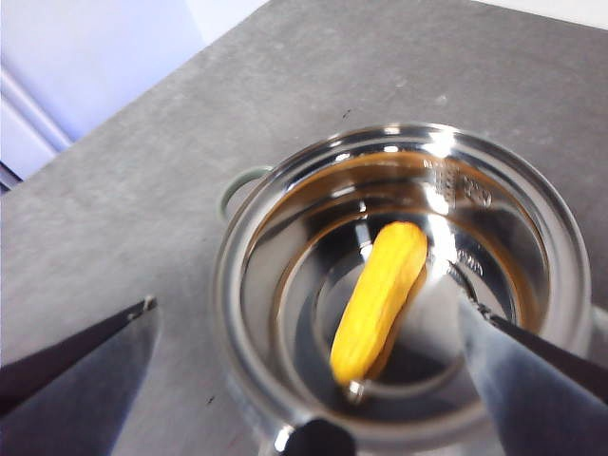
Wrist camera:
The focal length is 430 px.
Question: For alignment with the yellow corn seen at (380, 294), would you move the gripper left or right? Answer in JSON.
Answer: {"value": "right"}

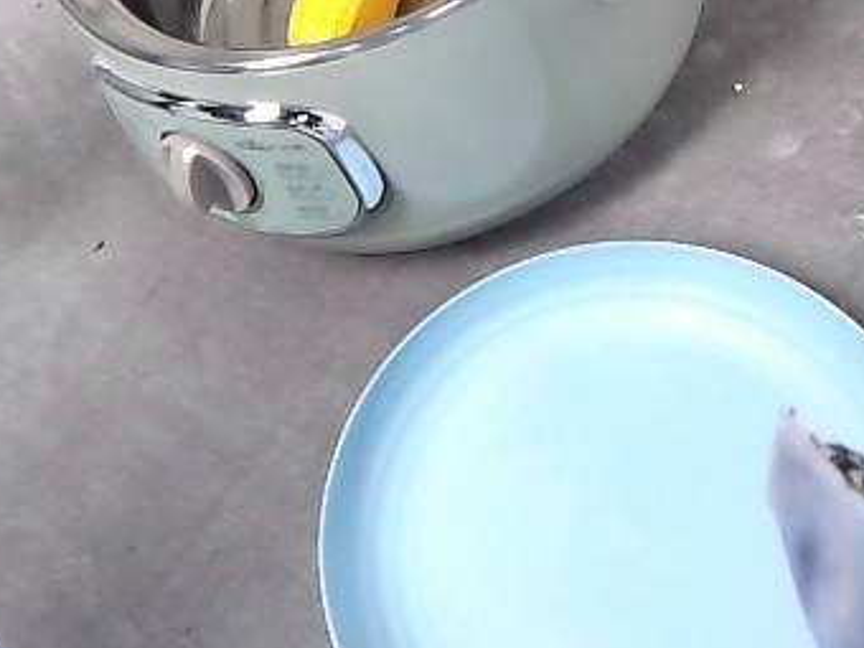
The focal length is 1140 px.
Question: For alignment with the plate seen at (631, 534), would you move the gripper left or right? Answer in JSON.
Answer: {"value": "right"}

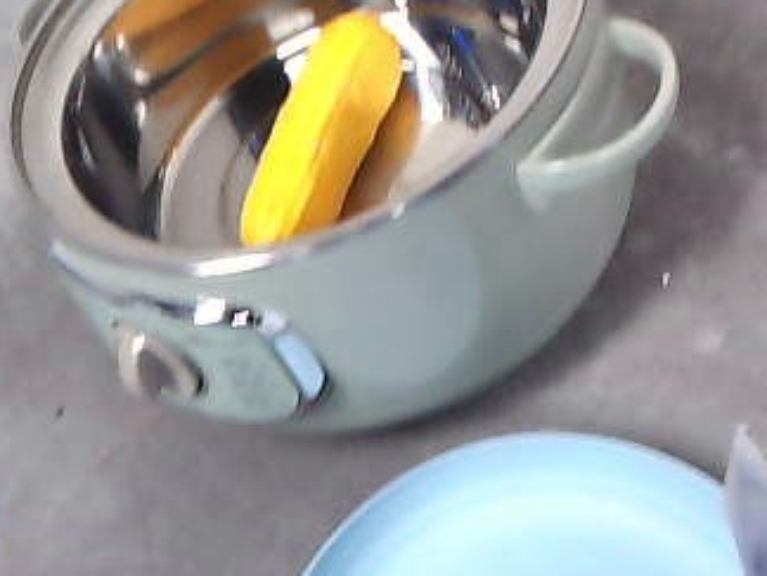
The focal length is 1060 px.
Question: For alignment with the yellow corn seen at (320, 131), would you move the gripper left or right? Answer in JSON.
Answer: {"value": "left"}

